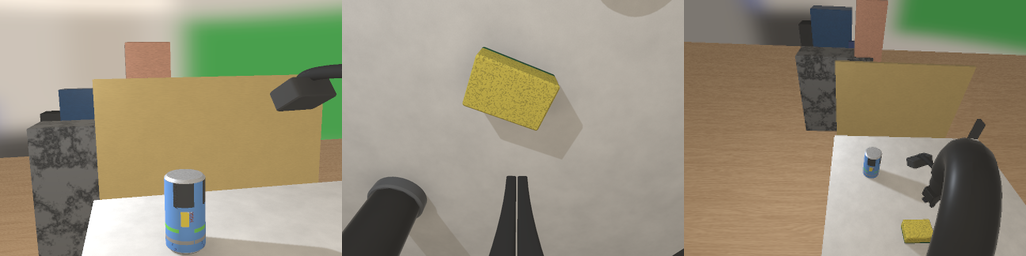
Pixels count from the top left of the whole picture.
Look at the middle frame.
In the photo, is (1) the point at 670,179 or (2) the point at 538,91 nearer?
(2) the point at 538,91

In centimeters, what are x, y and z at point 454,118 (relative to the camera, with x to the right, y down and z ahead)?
(-7.7, -1.2, 27.8)

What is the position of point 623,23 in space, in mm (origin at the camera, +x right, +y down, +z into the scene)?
(113, -107, 215)

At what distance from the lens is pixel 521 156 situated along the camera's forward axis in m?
0.308

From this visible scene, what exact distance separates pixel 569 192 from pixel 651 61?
8.67 inches

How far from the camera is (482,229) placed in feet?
1.322

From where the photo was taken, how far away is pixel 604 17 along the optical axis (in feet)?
0.696

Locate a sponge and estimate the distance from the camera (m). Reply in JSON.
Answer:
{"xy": [510, 89], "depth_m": 0.212}

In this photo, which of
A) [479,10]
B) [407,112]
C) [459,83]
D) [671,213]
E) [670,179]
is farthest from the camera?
[671,213]

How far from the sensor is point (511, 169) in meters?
0.322

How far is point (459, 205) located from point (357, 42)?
0.912 feet

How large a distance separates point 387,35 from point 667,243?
571mm

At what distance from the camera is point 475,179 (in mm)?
335

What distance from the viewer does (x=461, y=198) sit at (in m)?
0.359

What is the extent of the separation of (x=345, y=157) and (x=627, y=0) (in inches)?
16.48

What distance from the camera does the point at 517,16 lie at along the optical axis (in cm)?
21.4

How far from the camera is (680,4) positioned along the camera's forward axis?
20.5 centimetres

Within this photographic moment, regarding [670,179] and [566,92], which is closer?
[566,92]
